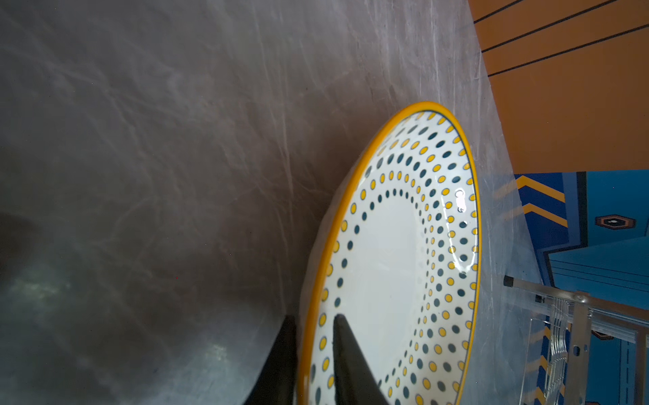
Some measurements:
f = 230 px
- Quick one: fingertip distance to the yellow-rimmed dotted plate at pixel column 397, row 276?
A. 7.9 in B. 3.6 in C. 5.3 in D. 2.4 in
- B.
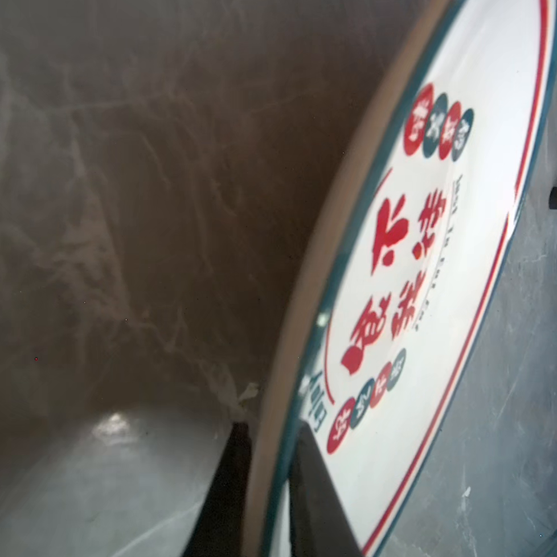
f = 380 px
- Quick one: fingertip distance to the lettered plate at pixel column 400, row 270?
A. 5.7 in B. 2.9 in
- B.
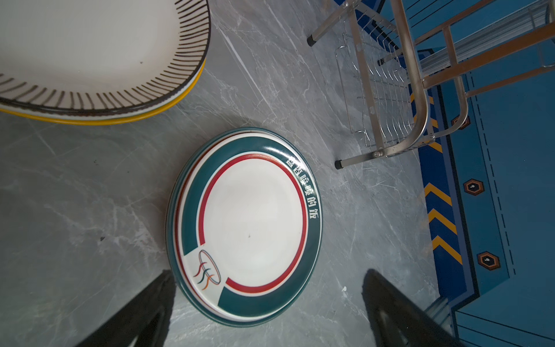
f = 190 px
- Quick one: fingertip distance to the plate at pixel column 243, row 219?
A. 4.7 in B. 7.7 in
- A.
